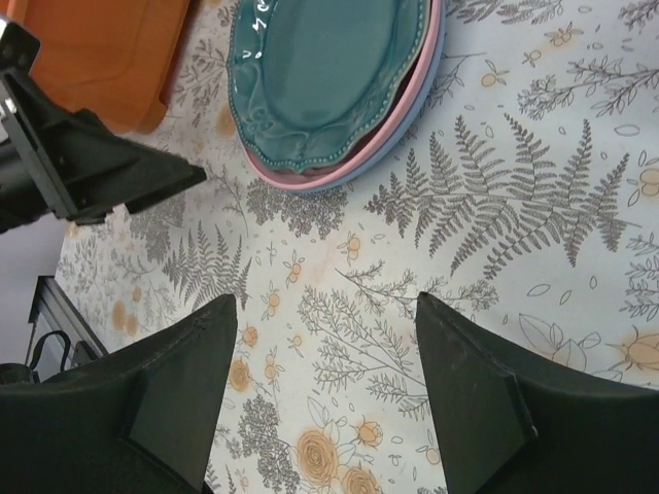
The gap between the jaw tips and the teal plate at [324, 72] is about twenty-one centimetres.
